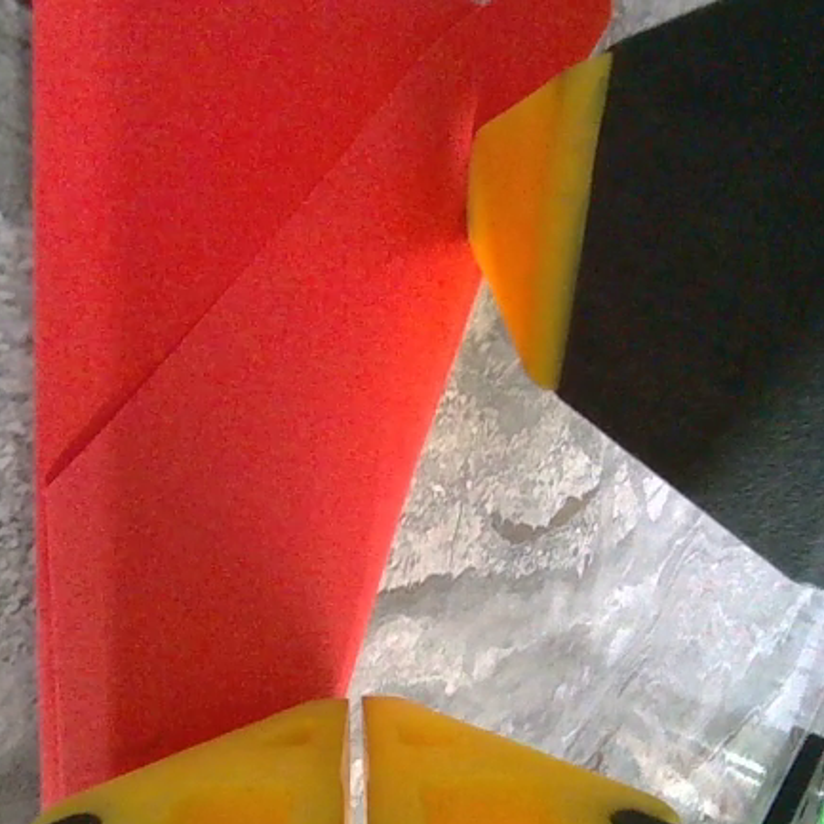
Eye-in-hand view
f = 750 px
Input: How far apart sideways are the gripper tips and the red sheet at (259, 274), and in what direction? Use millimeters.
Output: left by 11 mm
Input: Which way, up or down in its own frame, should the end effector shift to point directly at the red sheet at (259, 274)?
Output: up
